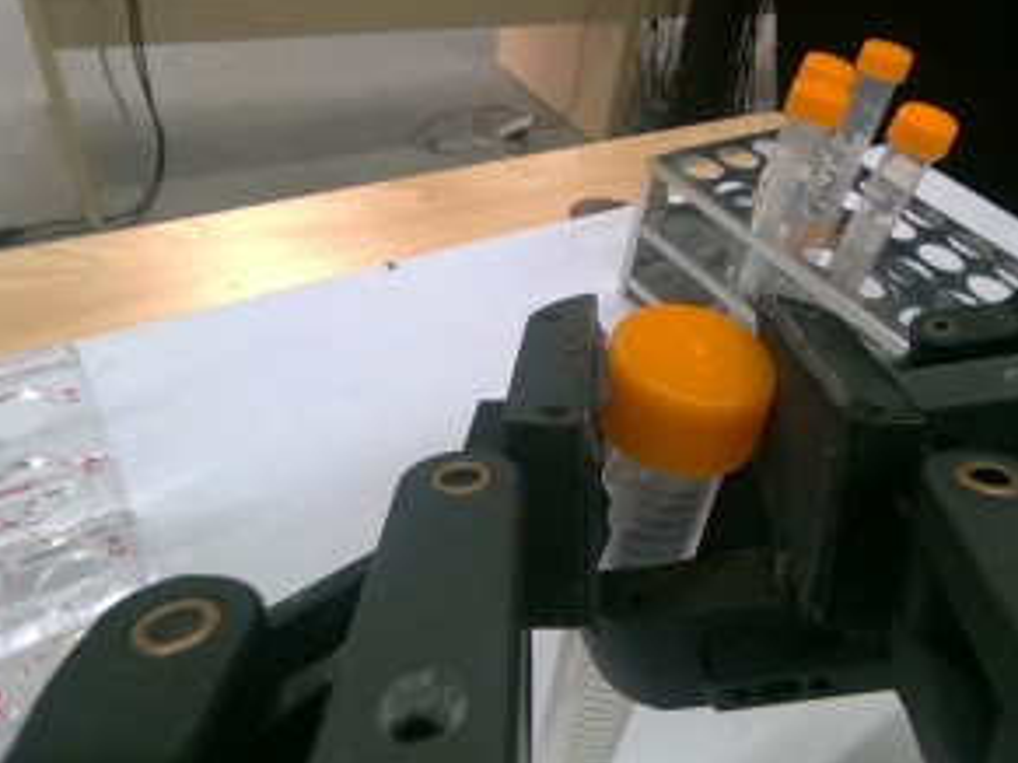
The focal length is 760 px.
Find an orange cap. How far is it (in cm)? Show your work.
Pixel: (687, 362)
Edge pixels: (681, 474), (697, 311)
Apparent size = √((697 - 681)² + (474 - 311)²) = 164 px
Real size ≈ 2.0 cm
Distance = focal length · real size / apparent size = 760 · 2.0 / 164 = 9.3 cm
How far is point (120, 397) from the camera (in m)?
0.275
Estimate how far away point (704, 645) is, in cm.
9.8
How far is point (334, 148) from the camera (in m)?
1.759
